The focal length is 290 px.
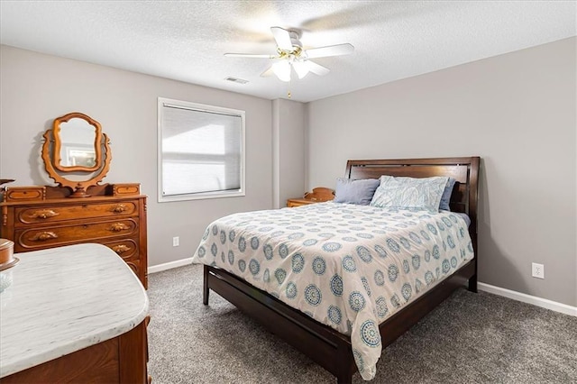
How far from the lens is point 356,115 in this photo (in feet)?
13.9

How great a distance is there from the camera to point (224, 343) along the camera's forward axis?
213 centimetres

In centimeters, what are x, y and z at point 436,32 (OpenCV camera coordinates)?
(124, -133, 244)

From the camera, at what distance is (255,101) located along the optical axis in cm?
457

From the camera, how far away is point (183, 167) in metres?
3.88

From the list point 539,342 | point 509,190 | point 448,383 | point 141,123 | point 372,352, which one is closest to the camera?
point 372,352

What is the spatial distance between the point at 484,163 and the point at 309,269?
2466 mm

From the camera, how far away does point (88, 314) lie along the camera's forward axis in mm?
678

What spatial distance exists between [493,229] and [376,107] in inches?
80.2

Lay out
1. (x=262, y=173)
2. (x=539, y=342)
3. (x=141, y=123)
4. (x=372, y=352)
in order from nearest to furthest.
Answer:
(x=372, y=352) < (x=539, y=342) < (x=141, y=123) < (x=262, y=173)

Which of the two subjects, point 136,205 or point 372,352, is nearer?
point 372,352

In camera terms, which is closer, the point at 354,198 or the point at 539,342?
the point at 539,342

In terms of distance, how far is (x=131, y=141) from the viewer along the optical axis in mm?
3418

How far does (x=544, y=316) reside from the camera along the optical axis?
251cm

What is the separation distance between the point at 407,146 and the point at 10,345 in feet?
12.5

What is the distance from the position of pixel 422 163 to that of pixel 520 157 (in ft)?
3.00

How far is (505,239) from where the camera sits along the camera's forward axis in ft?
9.62

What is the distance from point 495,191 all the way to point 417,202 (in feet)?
2.60

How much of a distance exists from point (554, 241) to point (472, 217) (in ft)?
2.15

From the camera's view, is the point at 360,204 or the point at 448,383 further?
the point at 360,204

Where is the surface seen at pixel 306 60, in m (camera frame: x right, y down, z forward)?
(0.16, -1.16, 2.60)

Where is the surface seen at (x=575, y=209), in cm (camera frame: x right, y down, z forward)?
(249, 15, 253)

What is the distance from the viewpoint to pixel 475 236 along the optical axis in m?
3.01
